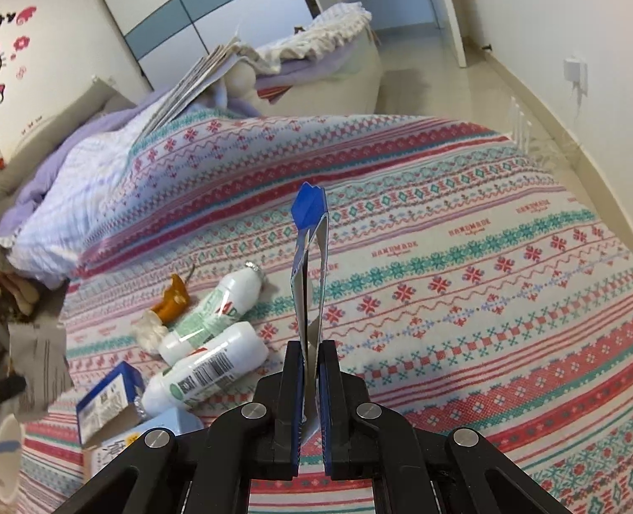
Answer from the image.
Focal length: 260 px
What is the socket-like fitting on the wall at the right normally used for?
It is normally used to supply electricity to things that are plugged into it.
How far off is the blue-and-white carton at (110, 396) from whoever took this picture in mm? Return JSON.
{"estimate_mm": 211}
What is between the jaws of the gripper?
A thin, shiny item with a blue end
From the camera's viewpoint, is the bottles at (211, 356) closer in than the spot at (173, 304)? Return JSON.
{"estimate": true}
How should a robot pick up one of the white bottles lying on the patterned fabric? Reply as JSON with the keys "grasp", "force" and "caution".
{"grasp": "close the jaws across the sides of the bottle's body", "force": "gentle", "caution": "it is round and may roll, and squeezing hard could dent it"}
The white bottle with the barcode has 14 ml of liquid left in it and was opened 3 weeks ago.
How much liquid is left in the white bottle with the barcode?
14 ml
